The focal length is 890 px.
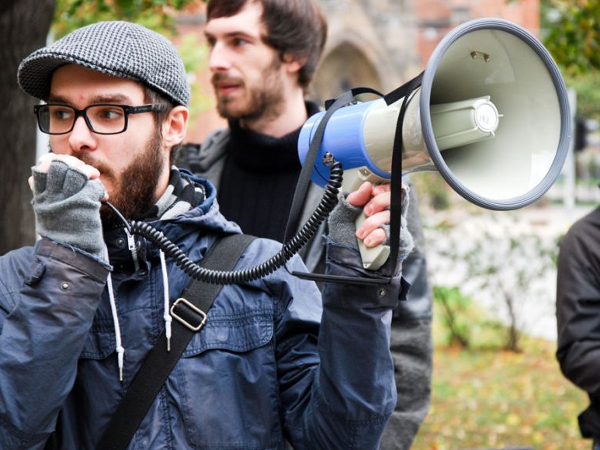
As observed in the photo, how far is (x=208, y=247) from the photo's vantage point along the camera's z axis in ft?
8.02

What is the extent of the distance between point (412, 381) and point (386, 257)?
4.69 ft

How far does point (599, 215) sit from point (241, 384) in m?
2.08

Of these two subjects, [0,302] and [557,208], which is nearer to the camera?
[0,302]

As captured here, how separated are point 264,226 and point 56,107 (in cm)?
130

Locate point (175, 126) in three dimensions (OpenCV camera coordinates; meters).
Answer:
(-0.36, -0.29, 2.60)

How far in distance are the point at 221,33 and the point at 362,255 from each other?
6.26 feet

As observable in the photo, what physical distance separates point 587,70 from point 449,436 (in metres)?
3.62

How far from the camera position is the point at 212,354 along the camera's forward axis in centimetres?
227

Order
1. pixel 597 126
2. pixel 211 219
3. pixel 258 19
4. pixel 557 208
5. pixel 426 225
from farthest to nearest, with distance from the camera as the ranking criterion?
pixel 597 126 → pixel 557 208 → pixel 426 225 → pixel 258 19 → pixel 211 219

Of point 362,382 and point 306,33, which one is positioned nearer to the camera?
point 362,382

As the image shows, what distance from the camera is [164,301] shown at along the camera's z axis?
230 centimetres

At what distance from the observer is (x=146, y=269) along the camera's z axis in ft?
7.66

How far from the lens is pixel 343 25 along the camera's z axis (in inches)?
1074

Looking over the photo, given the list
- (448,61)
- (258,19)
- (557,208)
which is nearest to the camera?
(448,61)

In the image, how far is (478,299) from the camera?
34.1 feet

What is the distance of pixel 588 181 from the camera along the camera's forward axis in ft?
139

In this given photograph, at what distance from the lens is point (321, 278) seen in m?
2.02

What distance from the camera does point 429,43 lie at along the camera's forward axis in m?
30.1

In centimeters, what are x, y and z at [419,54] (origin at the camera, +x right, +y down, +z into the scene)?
(402, -573, 2992)

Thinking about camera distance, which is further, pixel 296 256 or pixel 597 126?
pixel 597 126

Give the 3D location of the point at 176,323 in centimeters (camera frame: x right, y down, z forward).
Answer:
(-32, 25, 227)

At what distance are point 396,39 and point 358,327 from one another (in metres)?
27.7
